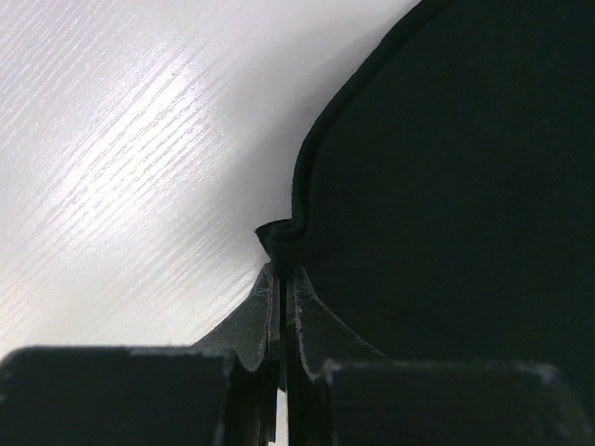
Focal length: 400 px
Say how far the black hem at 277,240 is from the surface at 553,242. Best guess: 12.8 cm.
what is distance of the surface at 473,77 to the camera That's 16.5 cm.
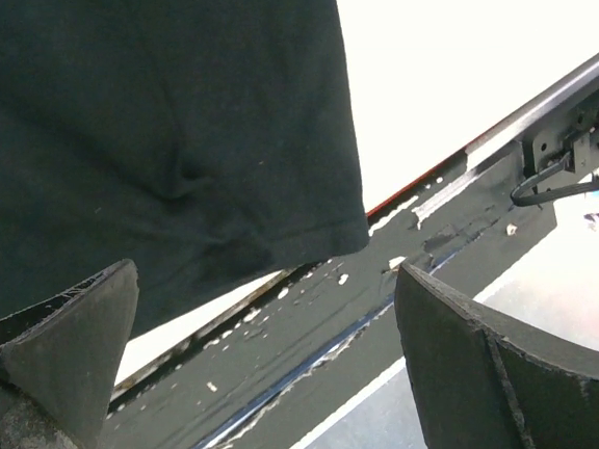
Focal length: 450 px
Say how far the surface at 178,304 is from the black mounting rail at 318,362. Best guess: 11.8 cm.
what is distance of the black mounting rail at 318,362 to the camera That's 30.5 cm.
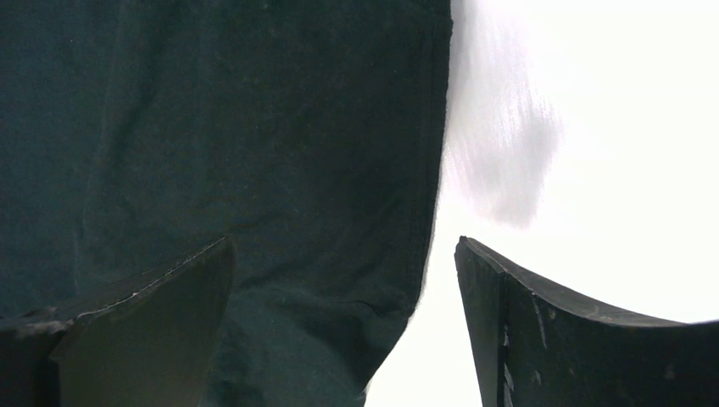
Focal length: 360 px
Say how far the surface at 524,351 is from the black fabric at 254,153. Best guess: 14.8 cm.
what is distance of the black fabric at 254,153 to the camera That's 18.6 cm.
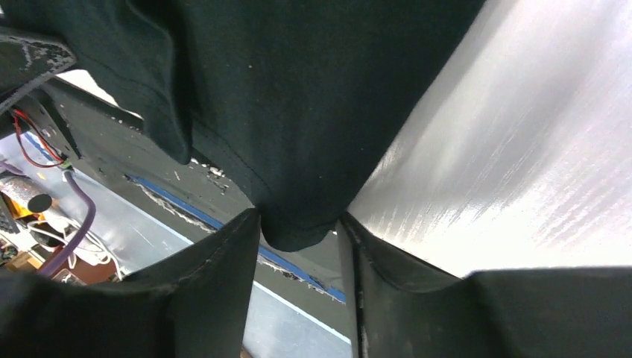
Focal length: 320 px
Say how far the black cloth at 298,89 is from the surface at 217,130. Best guess: 5.3 cm.
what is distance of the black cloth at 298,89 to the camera That's 10.5 cm.
